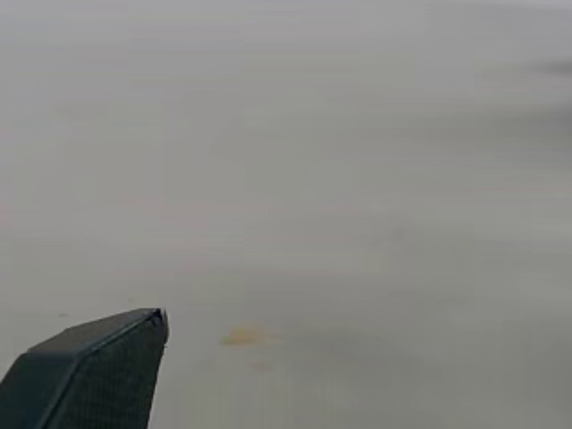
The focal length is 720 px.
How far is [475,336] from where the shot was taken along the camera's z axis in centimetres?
14.8

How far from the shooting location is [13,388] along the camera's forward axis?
0.072 meters

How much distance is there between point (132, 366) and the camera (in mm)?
89

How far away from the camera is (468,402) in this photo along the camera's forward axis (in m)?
0.133
